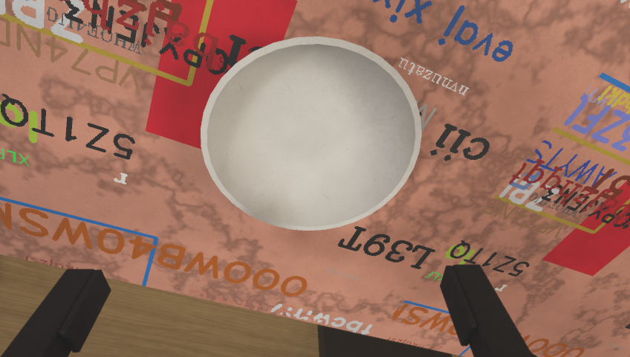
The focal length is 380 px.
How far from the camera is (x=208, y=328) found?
1853mm

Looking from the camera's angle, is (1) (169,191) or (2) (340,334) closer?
(1) (169,191)

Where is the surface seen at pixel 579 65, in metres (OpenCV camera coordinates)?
(0.139, -0.060, 0.198)

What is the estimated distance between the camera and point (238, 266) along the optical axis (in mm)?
274

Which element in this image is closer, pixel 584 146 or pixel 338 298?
pixel 584 146

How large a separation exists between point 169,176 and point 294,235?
0.295 ft

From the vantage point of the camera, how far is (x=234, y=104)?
0.187 meters

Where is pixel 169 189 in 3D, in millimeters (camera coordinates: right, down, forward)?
(-90, 7, 232)

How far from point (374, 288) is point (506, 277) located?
10.4 cm

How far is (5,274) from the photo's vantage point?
1576 mm

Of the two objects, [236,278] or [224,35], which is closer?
[224,35]

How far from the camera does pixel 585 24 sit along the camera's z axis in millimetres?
186

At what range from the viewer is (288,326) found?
6.140 feet

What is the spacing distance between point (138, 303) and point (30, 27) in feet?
5.929

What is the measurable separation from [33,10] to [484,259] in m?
0.309

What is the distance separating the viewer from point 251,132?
20.5 centimetres

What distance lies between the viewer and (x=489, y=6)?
0.179 metres
